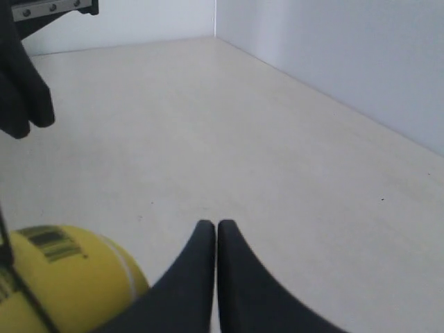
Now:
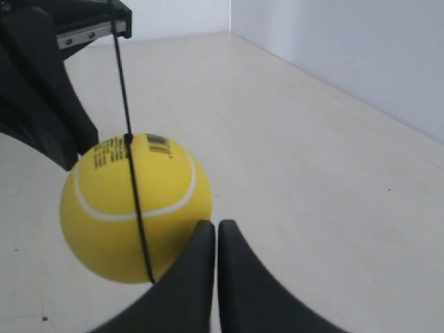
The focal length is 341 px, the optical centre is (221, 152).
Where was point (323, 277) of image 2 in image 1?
[320, 294]
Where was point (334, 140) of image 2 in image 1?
[324, 147]
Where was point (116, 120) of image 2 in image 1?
[99, 126]
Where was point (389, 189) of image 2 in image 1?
[381, 198]
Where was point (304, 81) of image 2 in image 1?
[291, 87]
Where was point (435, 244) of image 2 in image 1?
[430, 255]
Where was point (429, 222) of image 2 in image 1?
[422, 232]
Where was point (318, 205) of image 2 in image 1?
[311, 215]
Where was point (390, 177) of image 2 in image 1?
[381, 185]
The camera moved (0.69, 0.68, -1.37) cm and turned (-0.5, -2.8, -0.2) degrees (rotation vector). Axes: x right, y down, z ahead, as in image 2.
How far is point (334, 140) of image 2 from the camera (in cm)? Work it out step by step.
Match in image 1: (324, 147)
Lens distortion: small
Without the rotation = (324, 147) rotated by (0.5, 2.8, 0.2) degrees = (343, 144)
Disparity in x = 343 − 334 = 9 px, too small to triangulate
Depth ≈ 46.0 cm
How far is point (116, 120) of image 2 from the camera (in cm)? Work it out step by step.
Match in image 1: (99, 126)
Lens distortion: small
Without the rotation = (99, 126) rotated by (0.5, 2.8, 0.2) degrees = (118, 123)
Disparity in y = 123 − 120 = 3 px, too small to triangulate
Depth ≈ 50.4 cm
